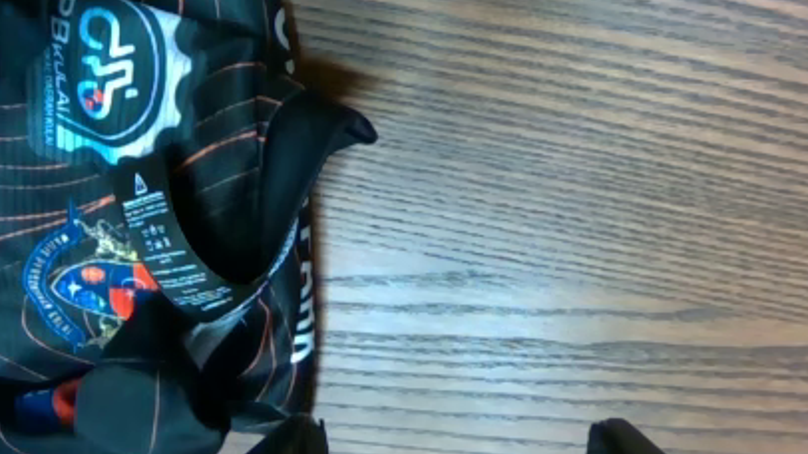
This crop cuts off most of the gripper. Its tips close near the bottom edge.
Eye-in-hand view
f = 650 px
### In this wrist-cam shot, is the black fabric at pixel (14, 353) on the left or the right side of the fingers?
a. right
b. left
b

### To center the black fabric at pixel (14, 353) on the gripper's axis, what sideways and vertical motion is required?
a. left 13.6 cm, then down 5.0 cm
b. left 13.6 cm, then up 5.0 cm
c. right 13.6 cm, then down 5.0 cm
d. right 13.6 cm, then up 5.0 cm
a

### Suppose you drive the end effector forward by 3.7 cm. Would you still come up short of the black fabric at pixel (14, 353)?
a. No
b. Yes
b

